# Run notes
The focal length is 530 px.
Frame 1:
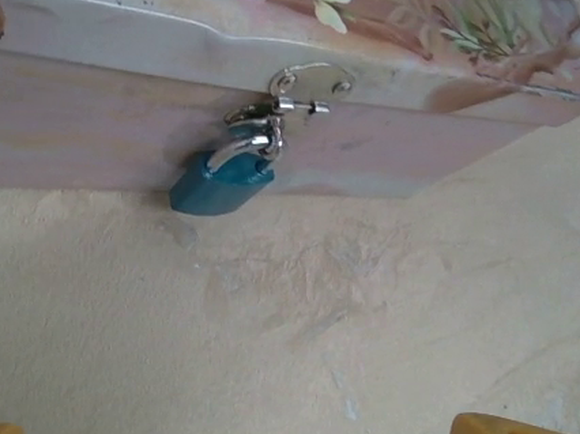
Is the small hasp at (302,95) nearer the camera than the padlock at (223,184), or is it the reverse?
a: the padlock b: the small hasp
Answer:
b
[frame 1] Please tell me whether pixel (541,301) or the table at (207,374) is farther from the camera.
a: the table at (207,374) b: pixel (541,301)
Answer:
b
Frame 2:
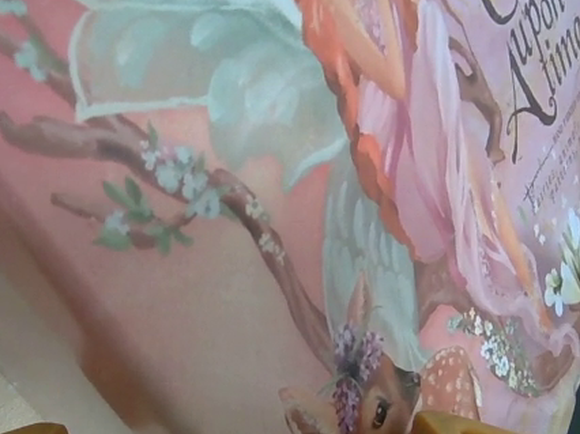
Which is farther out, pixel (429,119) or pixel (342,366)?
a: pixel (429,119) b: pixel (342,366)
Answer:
a
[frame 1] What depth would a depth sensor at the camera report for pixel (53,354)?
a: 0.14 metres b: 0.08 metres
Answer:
a
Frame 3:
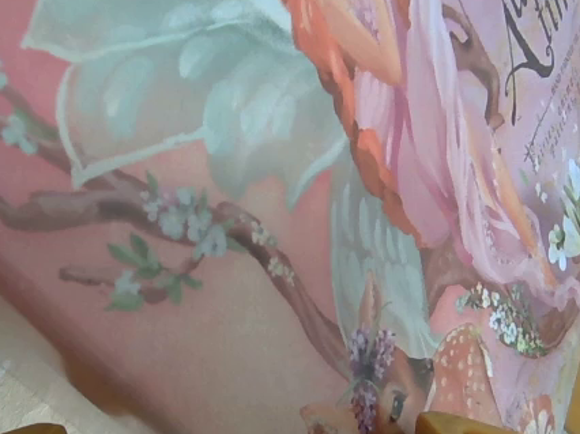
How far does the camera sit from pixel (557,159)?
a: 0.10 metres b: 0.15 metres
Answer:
b
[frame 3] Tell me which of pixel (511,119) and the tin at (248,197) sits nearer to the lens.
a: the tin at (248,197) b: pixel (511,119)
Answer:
a
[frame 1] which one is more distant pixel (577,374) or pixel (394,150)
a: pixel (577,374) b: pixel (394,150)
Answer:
a
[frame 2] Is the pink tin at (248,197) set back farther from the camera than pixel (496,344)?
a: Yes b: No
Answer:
b
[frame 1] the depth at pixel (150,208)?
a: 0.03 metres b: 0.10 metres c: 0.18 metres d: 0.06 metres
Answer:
c
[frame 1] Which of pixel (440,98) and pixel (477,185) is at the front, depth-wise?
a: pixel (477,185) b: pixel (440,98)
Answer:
b
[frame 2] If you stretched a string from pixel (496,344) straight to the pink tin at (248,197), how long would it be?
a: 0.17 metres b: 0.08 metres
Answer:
b
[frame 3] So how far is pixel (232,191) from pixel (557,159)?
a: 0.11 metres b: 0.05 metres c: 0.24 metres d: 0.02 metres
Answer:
a
